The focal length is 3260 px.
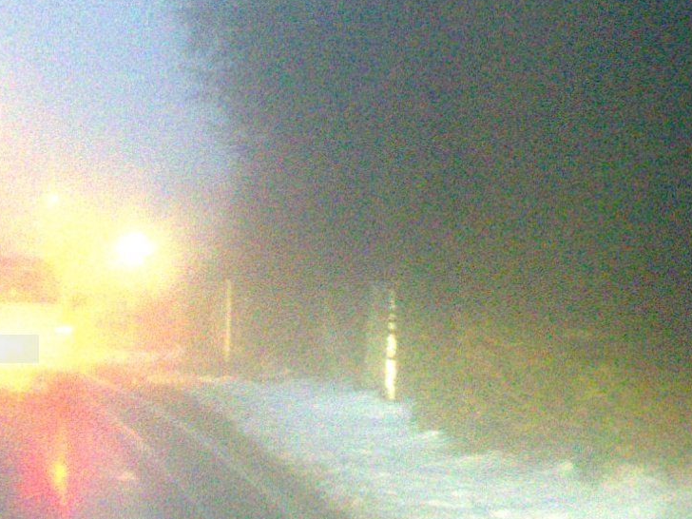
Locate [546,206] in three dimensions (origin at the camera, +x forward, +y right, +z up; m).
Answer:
(17.44, 1.07, 0.28)

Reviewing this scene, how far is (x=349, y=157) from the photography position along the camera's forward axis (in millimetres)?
30715

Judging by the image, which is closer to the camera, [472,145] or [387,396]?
[472,145]

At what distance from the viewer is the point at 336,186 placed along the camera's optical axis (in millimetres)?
32935

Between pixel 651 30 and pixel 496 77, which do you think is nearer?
pixel 651 30

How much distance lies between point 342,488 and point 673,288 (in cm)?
618

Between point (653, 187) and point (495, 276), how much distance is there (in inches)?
221

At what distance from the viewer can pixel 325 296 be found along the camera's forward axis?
34293mm

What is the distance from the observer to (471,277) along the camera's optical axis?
67.7 ft

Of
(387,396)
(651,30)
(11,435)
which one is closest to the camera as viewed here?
(651,30)

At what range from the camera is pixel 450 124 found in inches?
795

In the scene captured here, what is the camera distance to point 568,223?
53.1 ft

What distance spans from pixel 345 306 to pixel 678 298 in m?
19.2

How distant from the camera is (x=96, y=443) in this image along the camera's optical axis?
2996 centimetres

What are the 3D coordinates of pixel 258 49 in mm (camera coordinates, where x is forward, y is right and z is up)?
(43309, -1175, 2774)

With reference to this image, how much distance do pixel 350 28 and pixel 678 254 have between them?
1725cm

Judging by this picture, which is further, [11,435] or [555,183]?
[11,435]

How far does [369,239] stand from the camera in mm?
30857

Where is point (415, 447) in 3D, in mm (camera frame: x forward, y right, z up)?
(22828, 492, -1307)

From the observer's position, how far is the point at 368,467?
20.5m

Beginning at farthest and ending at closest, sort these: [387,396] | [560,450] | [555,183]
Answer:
[387,396]
[560,450]
[555,183]

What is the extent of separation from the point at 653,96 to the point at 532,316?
14.9 feet

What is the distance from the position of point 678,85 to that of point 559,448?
627 centimetres
